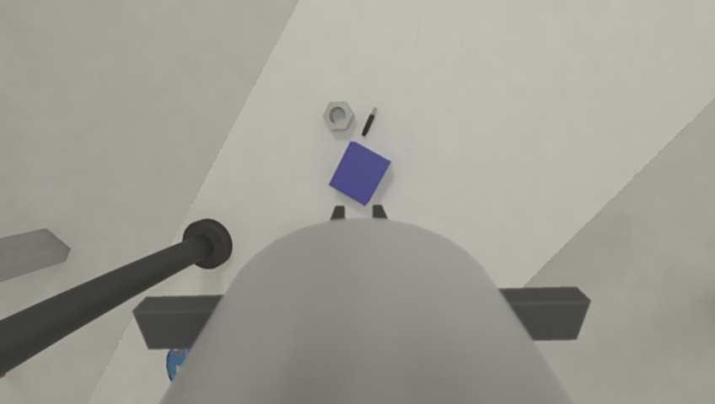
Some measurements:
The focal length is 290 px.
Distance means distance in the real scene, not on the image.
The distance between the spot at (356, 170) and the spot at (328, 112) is 94 mm.
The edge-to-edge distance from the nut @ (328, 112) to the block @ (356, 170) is 20 mm.
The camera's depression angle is 74 degrees.
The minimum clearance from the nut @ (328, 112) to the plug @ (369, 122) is 20 mm.
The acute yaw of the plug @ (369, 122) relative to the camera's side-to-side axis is 65 degrees.
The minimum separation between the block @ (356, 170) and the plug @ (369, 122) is 13 mm.
